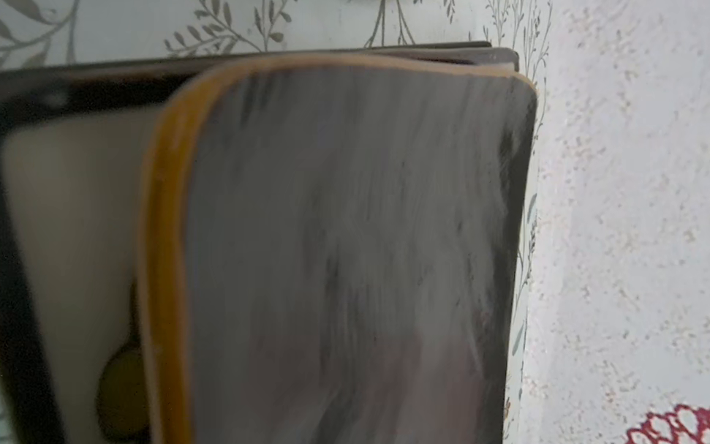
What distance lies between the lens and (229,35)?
149 mm

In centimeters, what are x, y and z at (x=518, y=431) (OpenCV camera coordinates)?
(17.3, 21.0, 52.0)

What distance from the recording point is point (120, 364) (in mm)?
93

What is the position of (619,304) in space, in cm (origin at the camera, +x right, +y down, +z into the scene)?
(23.2, 6.9, 43.4)

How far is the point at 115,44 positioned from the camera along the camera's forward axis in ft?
0.40

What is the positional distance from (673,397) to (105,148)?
49.0 centimetres

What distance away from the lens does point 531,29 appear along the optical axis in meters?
0.34

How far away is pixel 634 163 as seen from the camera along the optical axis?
15.80 inches

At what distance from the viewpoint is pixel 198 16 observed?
0.460ft

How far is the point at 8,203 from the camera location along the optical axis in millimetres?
72

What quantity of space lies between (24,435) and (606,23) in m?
0.44

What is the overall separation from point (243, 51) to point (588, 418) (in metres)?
0.47

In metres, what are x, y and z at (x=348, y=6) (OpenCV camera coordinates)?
(-0.003, -0.076, 0.189)

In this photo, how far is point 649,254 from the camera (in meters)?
0.41

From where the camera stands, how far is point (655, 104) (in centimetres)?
38.3

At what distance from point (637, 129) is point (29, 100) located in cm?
42.4

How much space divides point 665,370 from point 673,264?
9.0 cm
